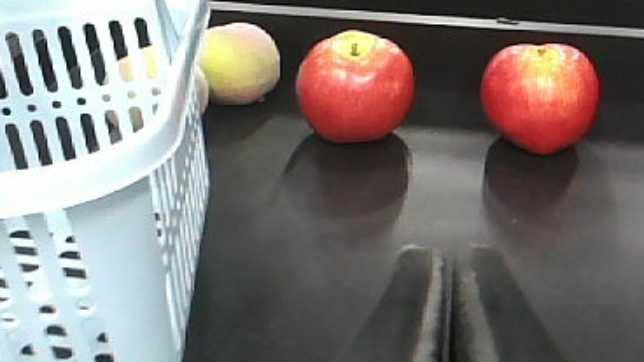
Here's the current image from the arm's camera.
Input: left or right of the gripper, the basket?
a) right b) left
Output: b) left
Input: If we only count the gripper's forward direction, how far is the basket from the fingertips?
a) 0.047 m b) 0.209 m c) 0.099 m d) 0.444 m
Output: b) 0.209 m
